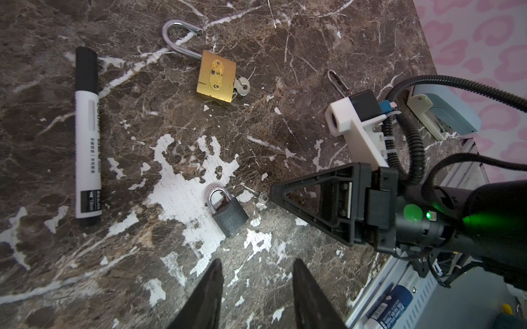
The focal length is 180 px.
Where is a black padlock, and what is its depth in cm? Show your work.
Pixel: (229, 212)
Edges: (212, 189), (238, 228)
Size in pixels = √((238 - 212)² + (228 - 189)²) = 47 px
Actual size ≈ 5.1 cm
Depth = focal length · actual size / size in pixels = 180 · 5.1 / 47 = 19.5 cm
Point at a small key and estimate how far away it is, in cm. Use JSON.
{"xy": [258, 194], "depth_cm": 23.1}
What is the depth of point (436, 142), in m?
0.422
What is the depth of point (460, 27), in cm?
44.2
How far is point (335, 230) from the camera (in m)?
0.158
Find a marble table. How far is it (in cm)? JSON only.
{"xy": [314, 42], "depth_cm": 29.0}
